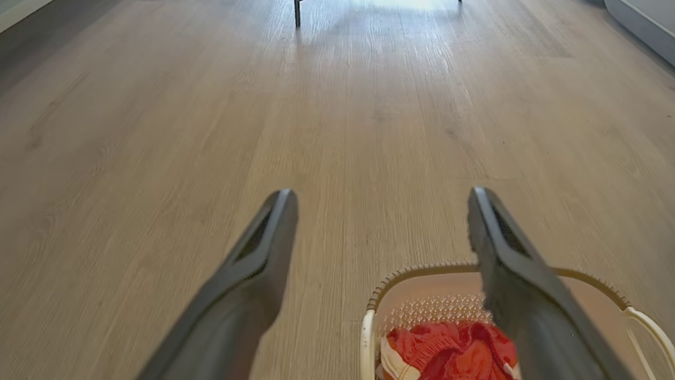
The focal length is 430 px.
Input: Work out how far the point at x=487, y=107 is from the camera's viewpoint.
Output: approx. 1.040 m
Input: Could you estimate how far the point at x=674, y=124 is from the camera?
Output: approx. 0.970 m
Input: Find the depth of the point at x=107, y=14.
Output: approx. 1.460 m
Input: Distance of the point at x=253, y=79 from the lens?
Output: approx. 1.145 m
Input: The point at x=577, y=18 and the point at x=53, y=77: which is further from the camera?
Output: the point at x=577, y=18
